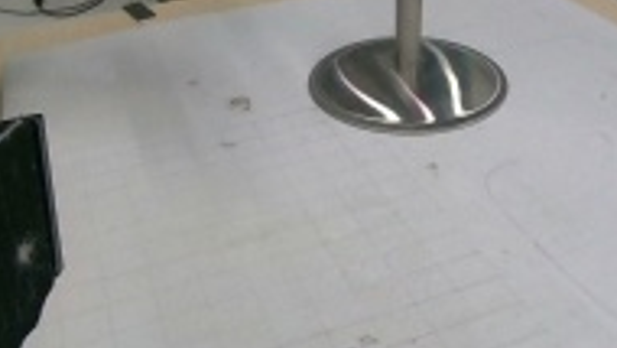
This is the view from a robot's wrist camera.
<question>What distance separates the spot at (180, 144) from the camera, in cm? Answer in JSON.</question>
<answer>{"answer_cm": 47.7}</answer>
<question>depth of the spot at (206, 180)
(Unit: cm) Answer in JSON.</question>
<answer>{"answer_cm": 44.1}</answer>
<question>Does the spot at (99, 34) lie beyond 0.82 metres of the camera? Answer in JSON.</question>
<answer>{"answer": false}</answer>
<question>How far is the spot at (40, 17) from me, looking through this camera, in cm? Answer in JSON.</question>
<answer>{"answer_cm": 213.4}</answer>
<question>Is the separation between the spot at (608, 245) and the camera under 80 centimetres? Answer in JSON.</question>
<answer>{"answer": true}</answer>
